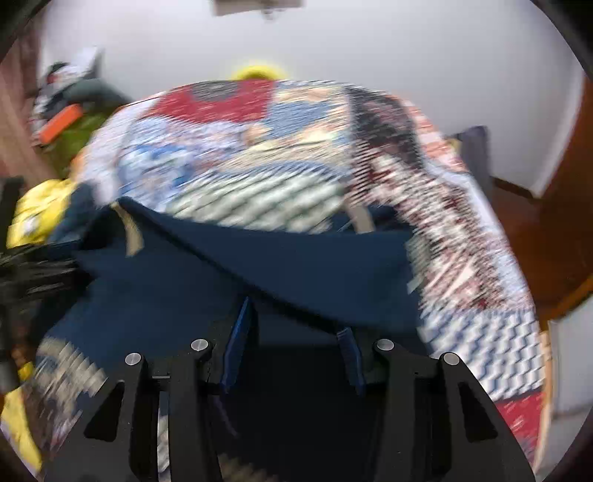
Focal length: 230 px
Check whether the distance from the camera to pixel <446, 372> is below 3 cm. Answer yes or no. no
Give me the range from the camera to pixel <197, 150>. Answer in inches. ~12.3 in
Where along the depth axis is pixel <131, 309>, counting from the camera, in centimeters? ~13.5 cm
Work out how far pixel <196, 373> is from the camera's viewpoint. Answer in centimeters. ~6.1 cm
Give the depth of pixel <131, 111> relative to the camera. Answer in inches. ~12.9 in
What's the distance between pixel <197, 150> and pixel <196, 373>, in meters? ~0.334 m
